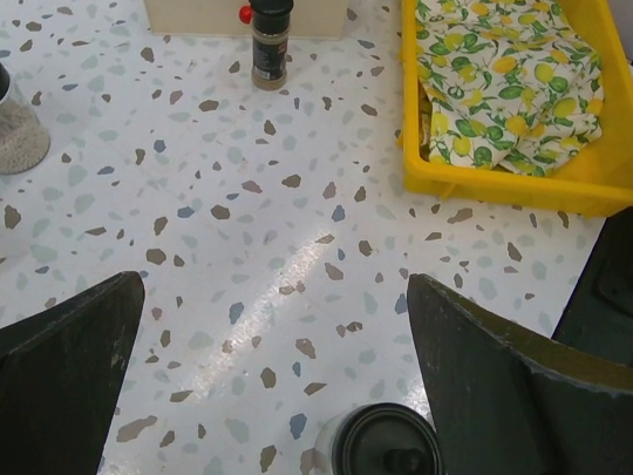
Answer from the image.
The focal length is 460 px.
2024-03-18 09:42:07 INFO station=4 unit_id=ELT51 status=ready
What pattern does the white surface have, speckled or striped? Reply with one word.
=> Speckled
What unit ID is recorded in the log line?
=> The unit ID in the log line is ELT51.
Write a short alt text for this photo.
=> A gripper's dark jaws reach over a speckled surface with a few jars and a bin holding a patterned cloth.
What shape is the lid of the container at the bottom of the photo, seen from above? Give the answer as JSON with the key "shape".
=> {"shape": "round"}
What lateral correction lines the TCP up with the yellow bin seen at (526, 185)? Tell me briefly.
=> 0.21 metres to the right or so.
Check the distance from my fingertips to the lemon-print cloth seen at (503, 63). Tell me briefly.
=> Approximately 0.45 metres.
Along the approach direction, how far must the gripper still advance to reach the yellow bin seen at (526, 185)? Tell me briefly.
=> 0.20 metres ahead.
